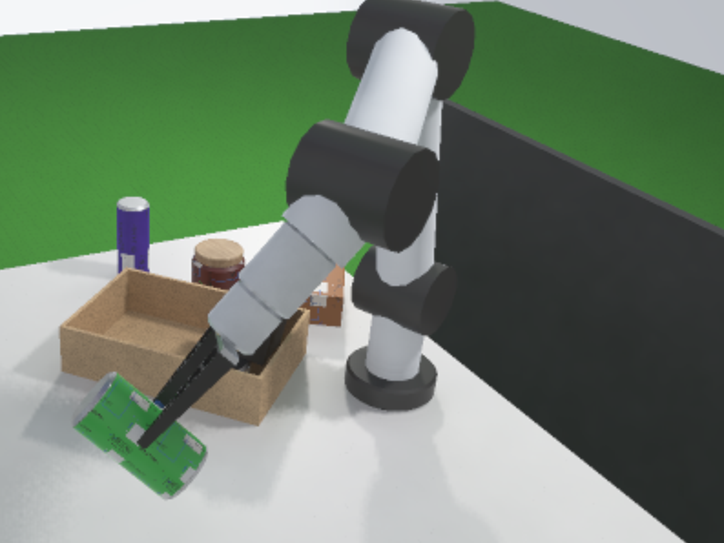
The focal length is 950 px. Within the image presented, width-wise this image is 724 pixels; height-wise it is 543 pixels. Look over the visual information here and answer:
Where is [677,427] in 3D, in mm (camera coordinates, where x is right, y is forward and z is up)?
(459, 1462, -231)

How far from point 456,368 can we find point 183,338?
0.410 m

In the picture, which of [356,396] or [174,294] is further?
[174,294]

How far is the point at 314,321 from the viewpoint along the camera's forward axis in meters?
1.496

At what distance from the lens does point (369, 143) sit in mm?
857

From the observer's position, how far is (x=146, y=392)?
4.181 ft

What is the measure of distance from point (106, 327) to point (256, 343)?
0.601 meters

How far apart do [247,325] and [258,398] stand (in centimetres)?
38.4

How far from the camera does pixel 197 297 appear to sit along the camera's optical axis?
56.02 inches

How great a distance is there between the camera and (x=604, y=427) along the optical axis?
5.191 ft

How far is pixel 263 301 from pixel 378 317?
0.446 m

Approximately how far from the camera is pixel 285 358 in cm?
130.5

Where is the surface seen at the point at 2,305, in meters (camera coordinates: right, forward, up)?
(-0.565, 1.443, -0.052)

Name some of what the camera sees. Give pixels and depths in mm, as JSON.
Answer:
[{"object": "can", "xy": [124, 427], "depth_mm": 848}]

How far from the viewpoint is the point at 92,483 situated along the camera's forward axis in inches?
43.40

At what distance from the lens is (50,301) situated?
57.85 inches
